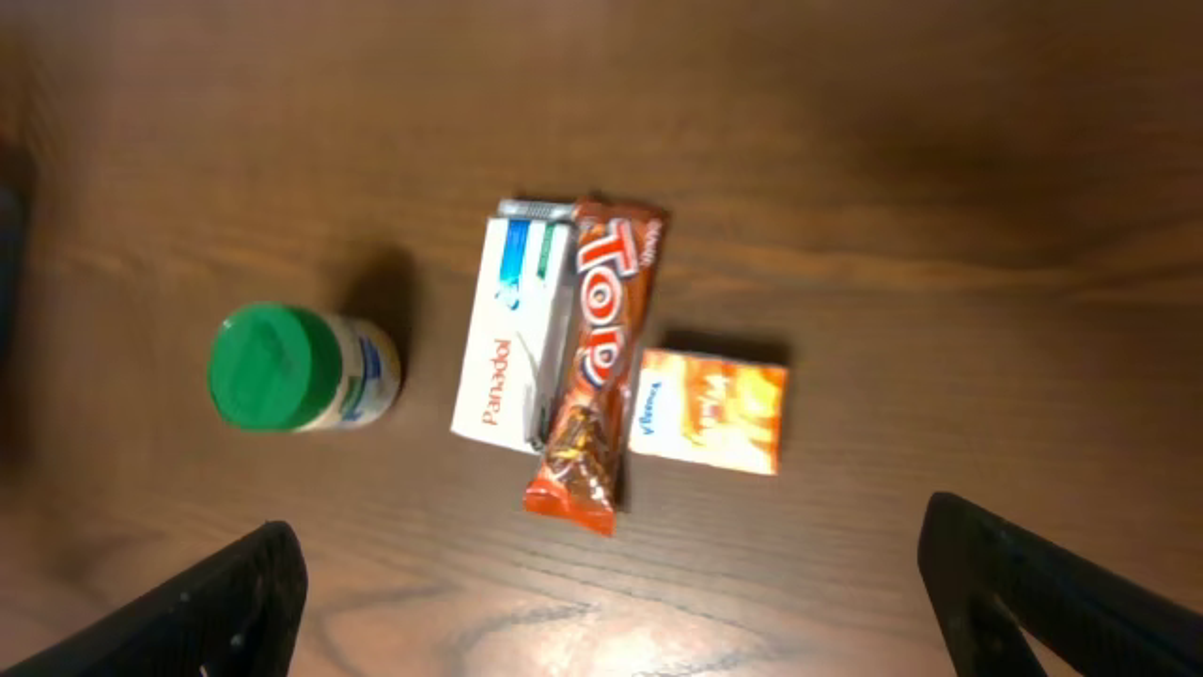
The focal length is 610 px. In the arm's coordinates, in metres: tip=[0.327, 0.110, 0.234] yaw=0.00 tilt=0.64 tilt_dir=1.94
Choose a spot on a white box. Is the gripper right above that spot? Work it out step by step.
White box: at (508, 333)
Spot straight below the gripper: (714, 475)
Gap right in the picture: about -0.107 m
Gap up in the picture: about 0.074 m
Picture right, in the arm's axes = (cos(yaw), sin(yaw)) = (cos(0.00), sin(0.00)) = (1.000, 0.000)
Picture up, in the arm's axes = (-sin(yaw), cos(yaw)) = (0.000, 1.000)
Move = gap right * picture right + gap up * picture up = -0.107 * (1.000, 0.000) + 0.074 * (0.000, 1.000) = (-0.107, 0.074) m
Goal = tip + move = (0.327, 0.110) + (-0.107, 0.074) = (0.220, 0.184) m
Distance to move = sqrt((-0.107)^2 + 0.074^2) = 0.130 m
Lined up (within 0.02 m)? 0.130 >= 0.02, so no
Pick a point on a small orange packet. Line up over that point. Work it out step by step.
Small orange packet: at (715, 409)
Spot straight below the gripper: (714, 475)
Gap right in the picture: about 0.003 m
Gap up in the picture: about 0.033 m
Picture right, in the arm's axes = (cos(yaw), sin(yaw)) = (cos(0.00), sin(0.00)) = (1.000, 0.000)
Picture up, in the arm's axes = (-sin(yaw), cos(yaw)) = (0.000, 1.000)
Move = gap right * picture right + gap up * picture up = 0.003 * (1.000, 0.000) + 0.033 * (0.000, 1.000) = (0.003, 0.033) m
Goal = tip + move = (0.327, 0.110) + (0.003, 0.033) = (0.330, 0.143) m
Distance to move = sqrt(0.003^2 + 0.033^2) = 0.033 m
Already lined up (within 0.02 m)? 0.033 >= 0.02, so no
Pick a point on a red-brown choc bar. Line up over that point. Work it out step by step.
Red-brown choc bar: at (600, 358)
Spot straight below the gripper: (714, 475)
Gap right in the picture: about -0.055 m
Gap up in the picture: about 0.060 m
Picture right, in the arm's axes = (cos(yaw), sin(yaw)) = (cos(0.00), sin(0.00)) = (1.000, 0.000)
Picture up, in the arm's axes = (-sin(yaw), cos(yaw)) = (0.000, 1.000)
Move = gap right * picture right + gap up * picture up = -0.055 * (1.000, 0.000) + 0.060 * (0.000, 1.000) = (-0.055, 0.060) m
Goal = tip + move = (0.327, 0.110) + (-0.055, 0.060) = (0.272, 0.170) m
Distance to move = sqrt((-0.055)^2 + 0.060^2) = 0.081 m
Already lined up (within 0.02 m)? 0.081 >= 0.02, so no
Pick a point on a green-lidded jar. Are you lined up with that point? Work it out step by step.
Green-lidded jar: at (297, 369)
Spot straight below the gripper: (714, 475)
Gap right in the picture: about -0.198 m
Gap up in the picture: about 0.050 m
Picture right, in the arm's axes = (cos(yaw), sin(yaw)) = (cos(0.00), sin(0.00)) = (1.000, 0.000)
Picture up, in the arm's axes = (-sin(yaw), cos(yaw)) = (0.000, 1.000)
Move = gap right * picture right + gap up * picture up = -0.198 * (1.000, 0.000) + 0.050 * (0.000, 1.000) = (-0.198, 0.050) m
Goal = tip + move = (0.327, 0.110) + (-0.198, 0.050) = (0.129, 0.160) m
Distance to move = sqrt((-0.198)^2 + 0.050^2) = 0.204 m
Lined up (within 0.02 m)? 0.204 >= 0.02, so no
